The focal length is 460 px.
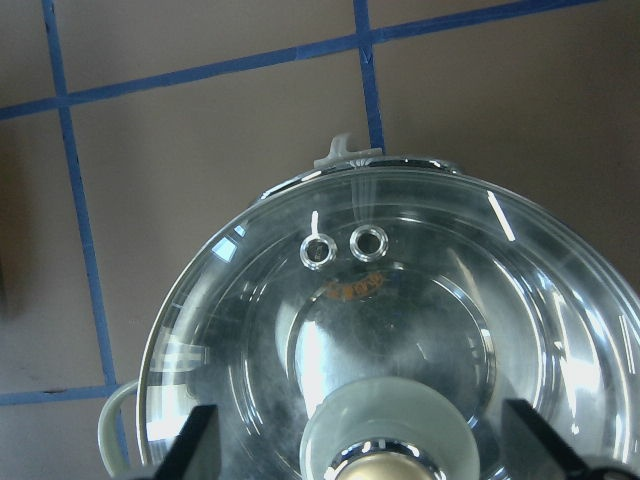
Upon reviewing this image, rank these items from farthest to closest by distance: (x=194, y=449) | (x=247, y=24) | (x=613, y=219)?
(x=247, y=24) > (x=613, y=219) > (x=194, y=449)

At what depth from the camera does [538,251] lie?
204 mm

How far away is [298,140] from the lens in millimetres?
341

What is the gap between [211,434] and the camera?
134 mm

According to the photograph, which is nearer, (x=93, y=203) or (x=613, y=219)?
(x=613, y=219)

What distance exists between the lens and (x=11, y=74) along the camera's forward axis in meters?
0.369

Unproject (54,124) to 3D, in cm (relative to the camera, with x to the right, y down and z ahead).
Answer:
(-21.7, -9.0, 36.7)

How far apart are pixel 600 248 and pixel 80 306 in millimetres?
395

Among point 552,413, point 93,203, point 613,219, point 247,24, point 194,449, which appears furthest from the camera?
point 93,203

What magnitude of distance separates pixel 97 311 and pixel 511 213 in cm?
32.4

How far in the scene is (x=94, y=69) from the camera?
1.180ft

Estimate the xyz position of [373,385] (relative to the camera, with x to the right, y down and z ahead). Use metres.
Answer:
(0.018, 0.056, 0.174)

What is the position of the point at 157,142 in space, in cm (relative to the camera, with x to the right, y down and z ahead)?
(-13.0, -7.3, 35.6)

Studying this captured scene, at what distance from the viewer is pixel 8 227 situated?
14.93 inches

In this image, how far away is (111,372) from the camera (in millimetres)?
375

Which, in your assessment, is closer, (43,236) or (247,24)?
(247,24)

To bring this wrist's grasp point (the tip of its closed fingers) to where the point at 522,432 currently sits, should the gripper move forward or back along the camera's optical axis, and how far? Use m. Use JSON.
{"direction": "back", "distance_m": 0.031}

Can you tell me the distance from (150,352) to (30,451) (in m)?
0.271

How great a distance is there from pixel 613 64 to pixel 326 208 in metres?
0.234

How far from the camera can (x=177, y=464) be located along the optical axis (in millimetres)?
111

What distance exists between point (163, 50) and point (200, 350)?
0.784 ft

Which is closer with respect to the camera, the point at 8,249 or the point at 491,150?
the point at 491,150

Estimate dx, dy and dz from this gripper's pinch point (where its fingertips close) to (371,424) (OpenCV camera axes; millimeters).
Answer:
(5, 6, 3)

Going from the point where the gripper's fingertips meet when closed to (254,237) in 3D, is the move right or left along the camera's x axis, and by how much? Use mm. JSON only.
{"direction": "left", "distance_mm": 45}

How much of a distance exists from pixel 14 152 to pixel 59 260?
0.095 meters

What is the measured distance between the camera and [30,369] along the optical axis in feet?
1.263

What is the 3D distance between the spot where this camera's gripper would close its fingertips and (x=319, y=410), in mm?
24
